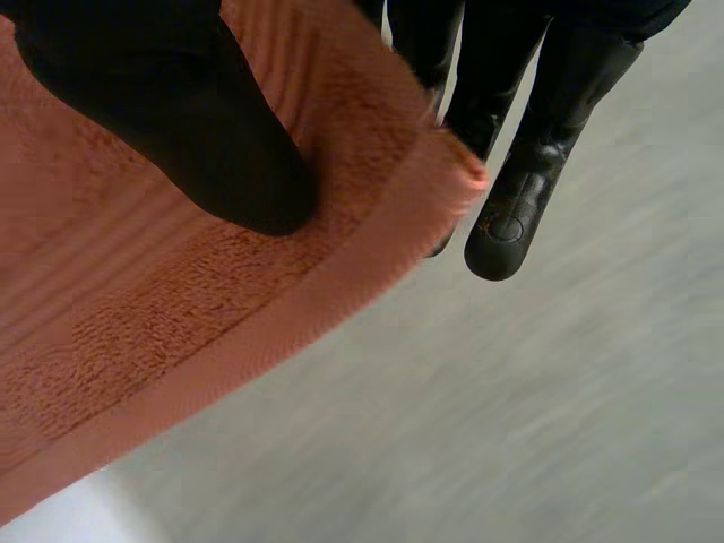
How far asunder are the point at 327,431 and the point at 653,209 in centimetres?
50.3

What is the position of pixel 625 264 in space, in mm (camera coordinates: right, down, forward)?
(342, -5, 567)

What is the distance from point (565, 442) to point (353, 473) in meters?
0.268

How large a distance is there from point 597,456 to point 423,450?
0.731 ft

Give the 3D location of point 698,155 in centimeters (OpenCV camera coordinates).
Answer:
(44.6, -14.7, 57.8)

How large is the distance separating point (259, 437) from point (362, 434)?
0.125 metres

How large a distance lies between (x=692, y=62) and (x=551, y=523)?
2.041 ft

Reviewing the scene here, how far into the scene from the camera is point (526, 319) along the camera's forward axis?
1.828 feet

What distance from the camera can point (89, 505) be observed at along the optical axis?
501mm

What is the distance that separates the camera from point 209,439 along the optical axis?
21.37 inches

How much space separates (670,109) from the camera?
578 millimetres

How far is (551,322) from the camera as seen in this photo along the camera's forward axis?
55.9 centimetres

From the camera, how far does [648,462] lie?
56.1cm

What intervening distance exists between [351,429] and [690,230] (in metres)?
0.506

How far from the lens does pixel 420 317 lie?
549 millimetres

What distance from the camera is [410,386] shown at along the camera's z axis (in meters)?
0.549

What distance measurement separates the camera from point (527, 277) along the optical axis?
55.6 centimetres

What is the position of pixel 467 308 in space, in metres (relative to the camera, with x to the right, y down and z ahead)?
(0.136, 0.050, 0.553)
